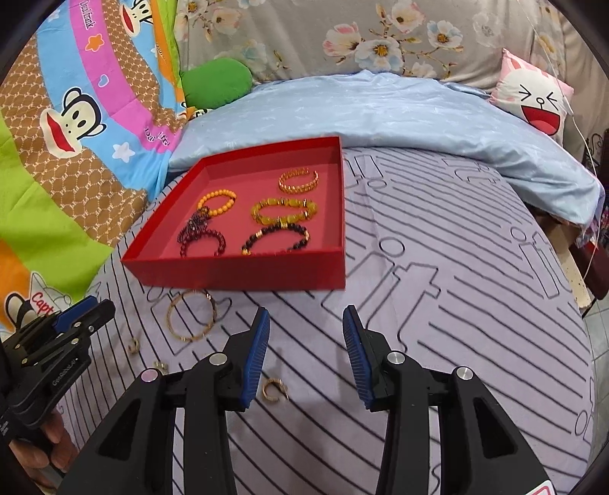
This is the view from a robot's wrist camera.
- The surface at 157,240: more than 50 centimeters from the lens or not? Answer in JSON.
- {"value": false}
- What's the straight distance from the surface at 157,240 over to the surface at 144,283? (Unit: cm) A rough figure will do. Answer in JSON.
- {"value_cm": 6}
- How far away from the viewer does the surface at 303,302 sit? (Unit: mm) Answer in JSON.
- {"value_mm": 197}
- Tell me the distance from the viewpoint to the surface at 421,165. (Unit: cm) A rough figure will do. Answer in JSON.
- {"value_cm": 32}
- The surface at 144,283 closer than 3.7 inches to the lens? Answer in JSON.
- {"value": false}
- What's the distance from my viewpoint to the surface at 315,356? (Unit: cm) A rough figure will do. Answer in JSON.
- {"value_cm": 16}
